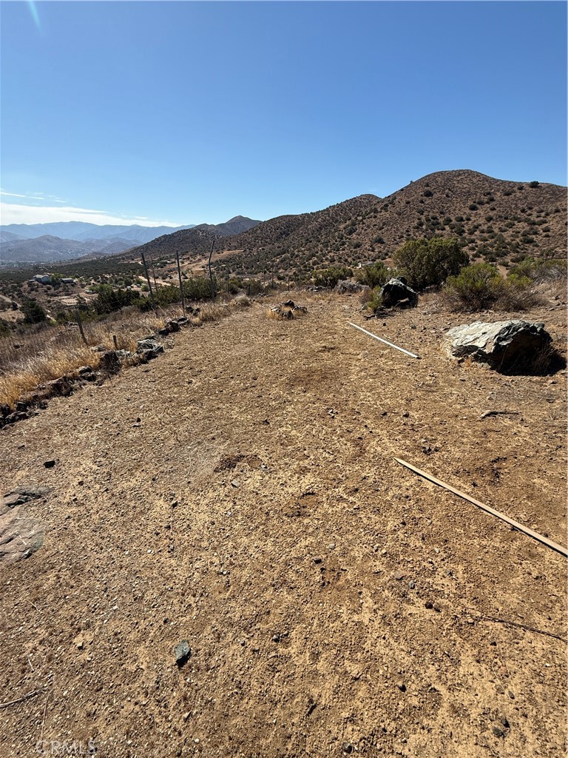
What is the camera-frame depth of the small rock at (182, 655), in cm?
124.3
